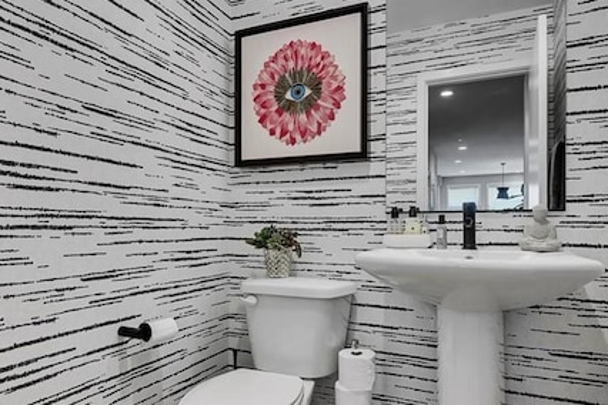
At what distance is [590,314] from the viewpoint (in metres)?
1.44

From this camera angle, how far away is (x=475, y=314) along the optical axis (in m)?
1.29

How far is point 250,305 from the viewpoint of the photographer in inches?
67.2

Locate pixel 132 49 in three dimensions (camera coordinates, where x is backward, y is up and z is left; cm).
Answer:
(-156, 53, 60)

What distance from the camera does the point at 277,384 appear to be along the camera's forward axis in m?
1.43

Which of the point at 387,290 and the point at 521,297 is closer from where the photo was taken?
the point at 521,297

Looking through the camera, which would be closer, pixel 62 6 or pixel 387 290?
pixel 62 6

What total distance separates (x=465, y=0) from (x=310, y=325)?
1.37 metres

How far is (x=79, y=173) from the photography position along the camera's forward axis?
1.35 metres

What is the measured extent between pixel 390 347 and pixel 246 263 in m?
0.74

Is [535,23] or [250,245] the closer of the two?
[535,23]

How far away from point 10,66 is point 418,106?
4.40ft

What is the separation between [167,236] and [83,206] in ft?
1.24

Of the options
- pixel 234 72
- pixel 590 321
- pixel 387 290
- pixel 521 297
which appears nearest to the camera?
pixel 521 297

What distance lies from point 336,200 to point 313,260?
28 centimetres

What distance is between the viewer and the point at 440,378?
135 centimetres

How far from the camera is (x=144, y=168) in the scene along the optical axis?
5.19 feet

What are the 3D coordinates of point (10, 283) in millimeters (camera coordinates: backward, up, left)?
(-1132, -214, 769)

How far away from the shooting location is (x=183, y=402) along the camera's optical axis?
1.29 metres

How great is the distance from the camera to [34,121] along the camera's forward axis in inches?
48.5

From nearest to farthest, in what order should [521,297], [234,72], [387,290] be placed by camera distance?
[521,297] → [387,290] → [234,72]

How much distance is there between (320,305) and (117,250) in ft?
2.44

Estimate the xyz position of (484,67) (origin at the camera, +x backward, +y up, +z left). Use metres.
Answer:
(-1.65, 0.50, -0.67)
